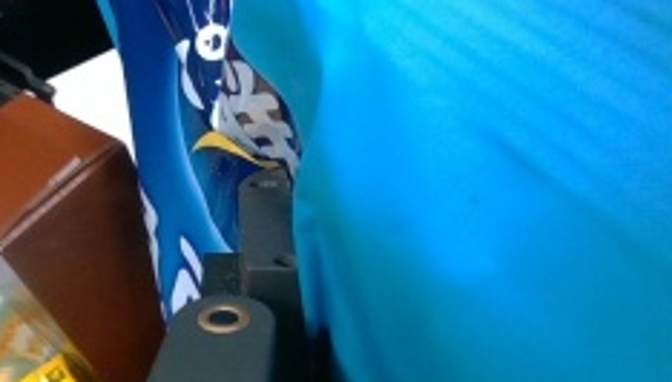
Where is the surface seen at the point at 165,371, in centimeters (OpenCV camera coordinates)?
(-1.8, 1.9, 6.3)

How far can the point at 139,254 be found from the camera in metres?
0.20

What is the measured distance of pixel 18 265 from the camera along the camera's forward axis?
0.548ft

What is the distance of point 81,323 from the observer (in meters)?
0.20

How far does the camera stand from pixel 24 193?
168 mm

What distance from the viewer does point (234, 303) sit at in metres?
0.08

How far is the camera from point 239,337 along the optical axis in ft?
0.23

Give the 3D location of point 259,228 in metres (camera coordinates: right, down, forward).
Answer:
(-0.012, 0.006, 0.094)

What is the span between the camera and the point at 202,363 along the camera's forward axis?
65mm

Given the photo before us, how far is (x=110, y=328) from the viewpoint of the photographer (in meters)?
0.21

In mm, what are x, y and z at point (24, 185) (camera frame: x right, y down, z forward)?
(-90, -2, 170)

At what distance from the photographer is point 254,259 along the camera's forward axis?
8.6 cm
